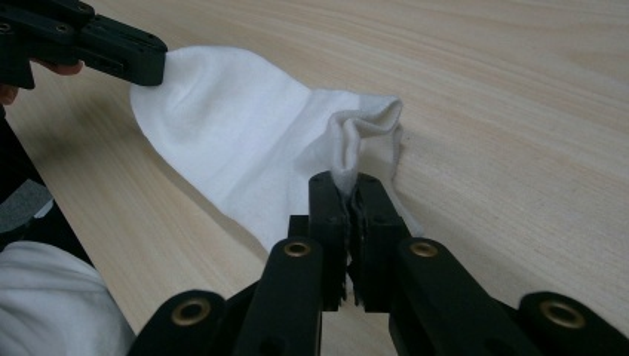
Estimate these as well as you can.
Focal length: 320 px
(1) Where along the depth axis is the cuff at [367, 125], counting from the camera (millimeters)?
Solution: 112 millimeters
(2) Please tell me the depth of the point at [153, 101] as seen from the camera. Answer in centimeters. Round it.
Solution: 19 centimeters
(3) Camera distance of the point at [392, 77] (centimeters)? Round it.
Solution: 19 centimeters
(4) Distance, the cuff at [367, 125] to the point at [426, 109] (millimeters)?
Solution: 72 millimeters
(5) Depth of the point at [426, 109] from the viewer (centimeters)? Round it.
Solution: 17 centimeters
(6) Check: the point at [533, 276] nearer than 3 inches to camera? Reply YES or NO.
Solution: NO
